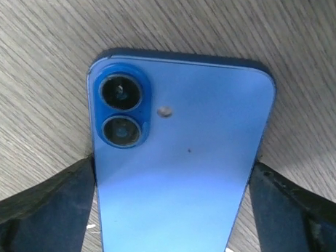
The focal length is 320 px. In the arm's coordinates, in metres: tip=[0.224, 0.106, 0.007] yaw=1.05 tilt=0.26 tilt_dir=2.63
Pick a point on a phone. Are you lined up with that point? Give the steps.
Phone: at (180, 173)
Where the gripper would land: (170, 165)
Offset right in the image ~ 0.004 m
Offset up in the image ~ 0.003 m
Image right, in the arm's axes = (cos(yaw), sin(yaw)) = (cos(1.05), sin(1.05)) = (0.498, 0.867)
Image up, in the arm's axes = (-sin(yaw), cos(yaw)) = (-0.867, 0.498)
Move = offset right * image right + offset up * image up = 0.004 * (0.498, 0.867) + 0.003 * (-0.867, 0.498) = (-0.001, 0.005) m
Goal = tip + move = (0.224, 0.106) + (-0.001, 0.005) = (0.223, 0.111) m
Length of the move = sqrt((-0.001)**2 + 0.005**2) = 0.005 m
Lined up (within 0.02 m)? 0.005 < 0.02, so yes
